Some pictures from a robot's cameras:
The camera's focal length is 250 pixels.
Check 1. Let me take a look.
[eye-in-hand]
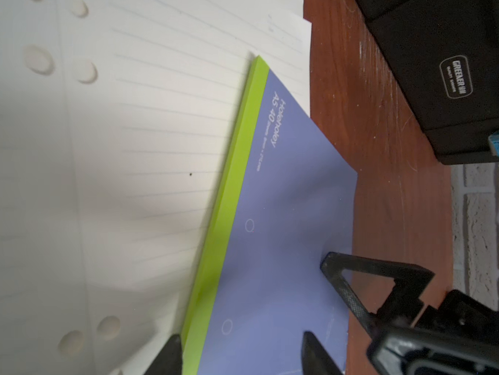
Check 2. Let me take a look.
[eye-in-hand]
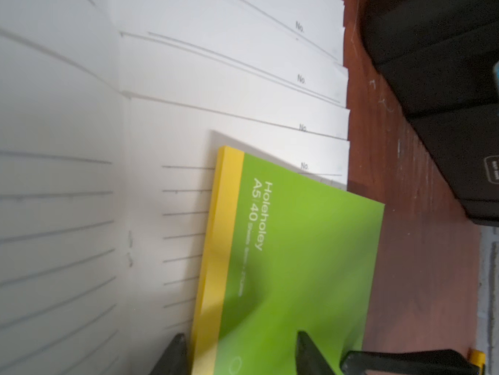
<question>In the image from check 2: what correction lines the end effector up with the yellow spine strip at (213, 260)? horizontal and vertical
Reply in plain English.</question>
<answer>Aligning the claw with the yellow spine strip at (213, 260) in the tool frame takes 12 mm to the left and 26 mm up.</answer>
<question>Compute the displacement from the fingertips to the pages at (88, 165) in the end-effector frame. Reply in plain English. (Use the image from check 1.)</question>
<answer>Your fingertips get to the pages at (88, 165) if you move the hand 58 mm to the left, 58 mm up and 25 mm forward.</answer>
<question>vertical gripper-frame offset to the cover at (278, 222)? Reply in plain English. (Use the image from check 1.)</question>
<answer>The tool-frame vertical offset from the gripper line to the cover at (278, 222) comes out to 7 mm up.</answer>
